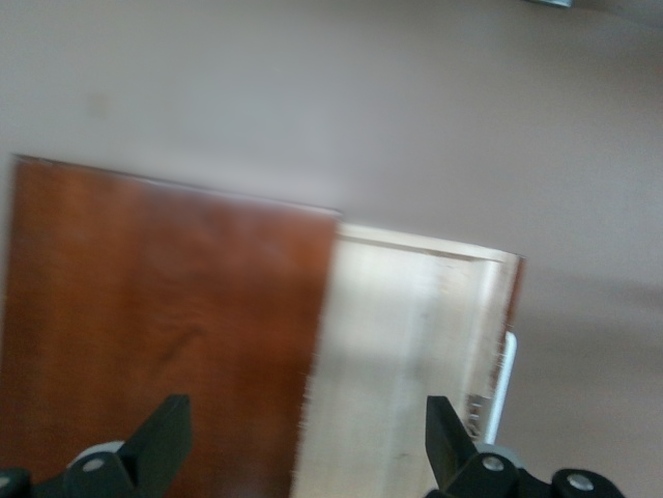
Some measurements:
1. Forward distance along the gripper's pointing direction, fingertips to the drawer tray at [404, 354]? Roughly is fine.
11 inches.
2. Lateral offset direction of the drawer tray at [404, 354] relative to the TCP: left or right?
Right.
